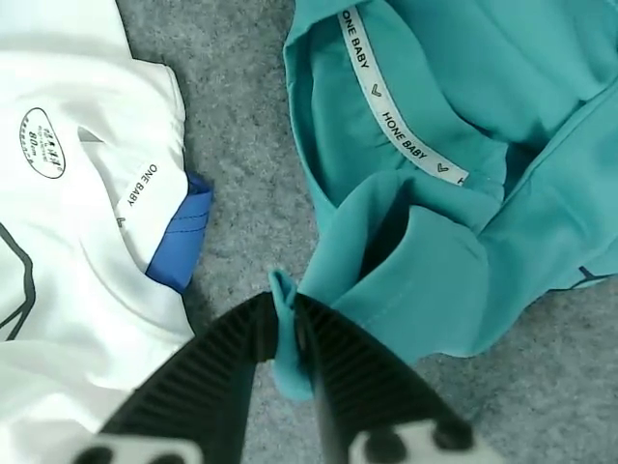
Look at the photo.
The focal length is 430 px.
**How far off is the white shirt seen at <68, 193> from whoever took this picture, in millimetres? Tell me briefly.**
It's roughly 196 millimeters from the lens.

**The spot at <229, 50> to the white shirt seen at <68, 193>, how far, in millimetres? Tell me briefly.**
About 96 millimeters.

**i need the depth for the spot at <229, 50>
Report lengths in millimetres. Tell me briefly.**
Estimated at 193 millimeters.

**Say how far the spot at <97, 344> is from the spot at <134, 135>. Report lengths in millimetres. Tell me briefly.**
roughly 96 millimeters

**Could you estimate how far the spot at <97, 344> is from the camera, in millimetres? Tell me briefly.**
Approximately 201 millimeters.

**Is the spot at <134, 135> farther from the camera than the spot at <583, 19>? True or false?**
True.

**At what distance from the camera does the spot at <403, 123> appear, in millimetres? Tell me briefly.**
175 millimeters, roughly.

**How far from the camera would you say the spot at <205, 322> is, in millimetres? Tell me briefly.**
I'd say 231 millimeters.

